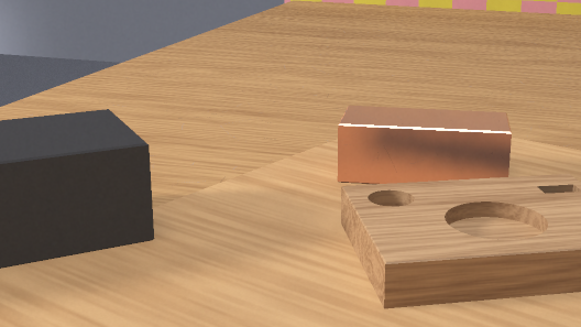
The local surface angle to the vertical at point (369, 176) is 1 degree.
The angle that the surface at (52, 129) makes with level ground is 0 degrees.
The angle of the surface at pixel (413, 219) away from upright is 90 degrees.
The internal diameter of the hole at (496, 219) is 4.1 cm.
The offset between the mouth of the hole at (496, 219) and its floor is 0.7 cm.
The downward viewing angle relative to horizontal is 18 degrees.
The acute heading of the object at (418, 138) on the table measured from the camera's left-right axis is 11 degrees.
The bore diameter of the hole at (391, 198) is 2.0 cm.
